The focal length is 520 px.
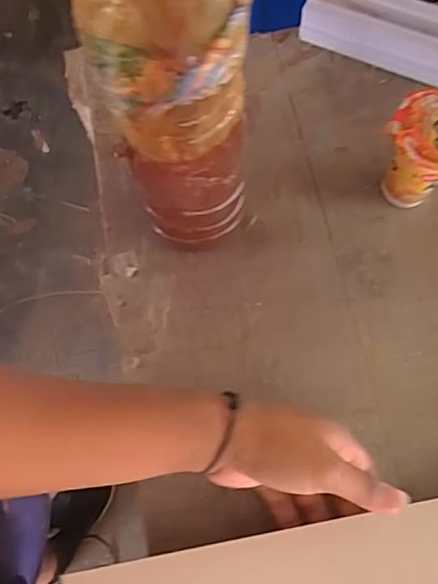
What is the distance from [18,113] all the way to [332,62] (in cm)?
125.3

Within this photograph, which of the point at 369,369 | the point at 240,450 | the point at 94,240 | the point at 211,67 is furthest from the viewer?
the point at 94,240

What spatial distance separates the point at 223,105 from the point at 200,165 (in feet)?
0.156

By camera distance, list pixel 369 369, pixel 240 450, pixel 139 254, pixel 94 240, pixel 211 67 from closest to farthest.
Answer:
pixel 211 67, pixel 240 450, pixel 369 369, pixel 139 254, pixel 94 240

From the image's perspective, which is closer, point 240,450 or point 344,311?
point 240,450

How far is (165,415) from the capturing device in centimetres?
31.4

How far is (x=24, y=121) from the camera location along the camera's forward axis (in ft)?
5.004

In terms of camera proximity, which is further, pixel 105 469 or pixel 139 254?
pixel 139 254

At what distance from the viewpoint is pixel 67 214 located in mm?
1428

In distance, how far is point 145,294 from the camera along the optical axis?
1.502ft

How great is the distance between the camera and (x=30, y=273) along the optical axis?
1.383 meters

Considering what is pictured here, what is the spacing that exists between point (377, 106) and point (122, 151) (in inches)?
10.00

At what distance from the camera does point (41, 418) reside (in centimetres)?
30.2

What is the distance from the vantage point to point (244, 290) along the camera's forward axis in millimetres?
454

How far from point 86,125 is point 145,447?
1.201ft

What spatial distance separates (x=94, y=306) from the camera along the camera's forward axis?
4.436 feet

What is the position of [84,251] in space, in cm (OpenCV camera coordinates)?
(-34.6, -10.4, 137.8)

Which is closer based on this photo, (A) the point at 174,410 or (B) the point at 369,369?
(A) the point at 174,410

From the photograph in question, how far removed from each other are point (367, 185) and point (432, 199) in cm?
6.1

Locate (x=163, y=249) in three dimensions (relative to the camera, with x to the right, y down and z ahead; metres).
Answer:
(-0.049, -0.038, 0.472)

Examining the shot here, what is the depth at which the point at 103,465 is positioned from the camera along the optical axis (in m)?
0.312

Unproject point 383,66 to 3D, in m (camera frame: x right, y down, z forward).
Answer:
(0.167, -0.229, 0.516)
